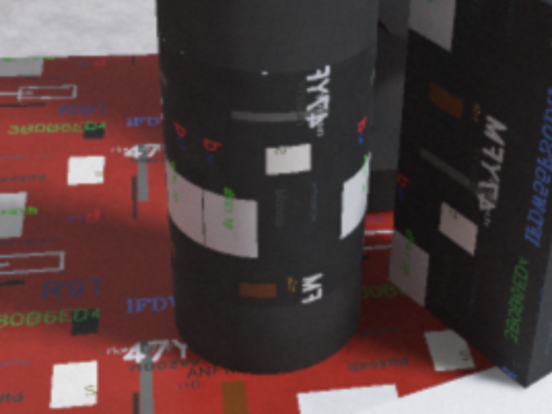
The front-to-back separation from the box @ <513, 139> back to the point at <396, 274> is 11 cm.
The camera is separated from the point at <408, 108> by 50 cm.
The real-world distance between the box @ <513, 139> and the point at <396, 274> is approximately 13 cm.
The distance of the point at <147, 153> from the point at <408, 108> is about 21 cm.
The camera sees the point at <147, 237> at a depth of 60 cm.
